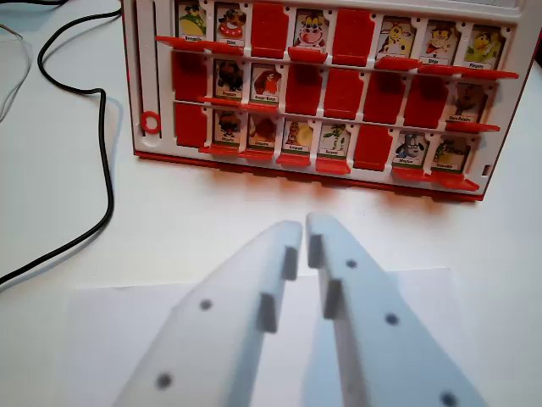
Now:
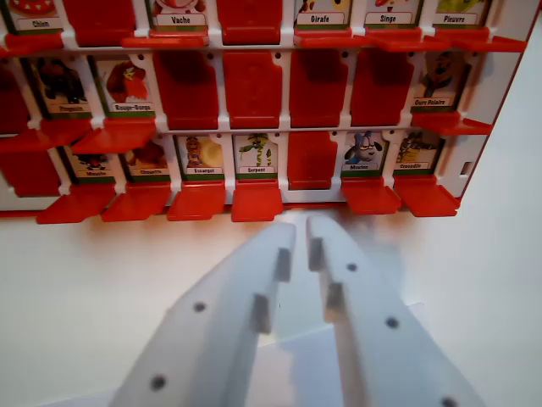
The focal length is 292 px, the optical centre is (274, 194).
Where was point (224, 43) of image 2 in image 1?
[332, 63]
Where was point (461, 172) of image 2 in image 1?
[483, 173]
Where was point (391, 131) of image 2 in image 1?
[431, 134]
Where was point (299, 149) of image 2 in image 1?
[365, 138]
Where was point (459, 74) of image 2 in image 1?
[480, 101]
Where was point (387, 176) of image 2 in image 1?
[426, 169]
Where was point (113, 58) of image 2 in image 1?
[264, 66]
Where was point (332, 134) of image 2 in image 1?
[389, 130]
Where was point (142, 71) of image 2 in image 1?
[279, 76]
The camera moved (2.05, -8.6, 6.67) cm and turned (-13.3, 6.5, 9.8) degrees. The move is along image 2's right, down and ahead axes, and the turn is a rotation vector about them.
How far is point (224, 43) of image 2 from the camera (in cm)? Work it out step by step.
In image 1: (332, 63)
Lens distortion: small
With the camera's turn undone = (332, 63) rotated by (13.3, -6.5, -9.8) degrees = (272, -34)
Parallax in y = -34 − 43 = -77 px
Pixels from centre = -34 − 194 = -228 px
Depth = (focal length × move down − pixels from centre × move ahead) ÷ parallax = (292 × (-8.6) − (-228) × 6.67) ÷ (-77) = (-2511.2 − (-1520.76)) ÷ (-77) = -990.44 ÷ (-77) = 12.9 cm
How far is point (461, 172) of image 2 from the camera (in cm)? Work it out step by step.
In image 1: (483, 173)
Lens distortion: small
With the camera's turn undone = (483, 173) rotated by (13.3, -6.5, -9.8) degrees = (435, 74)
Parallax in y = 74 − 172 = -98 px
Pixels from centre = 74 − 194 = -120 px
Depth = (focal length × move down − pixels from centre × move ahead) ÷ parallax = (292 × (-8.6) − (-120) × 6.67) ÷ (-98) = (-2511.2 − (-800.4)) ÷ (-98) = -1710.8 ÷ (-98) = 17.5 cm
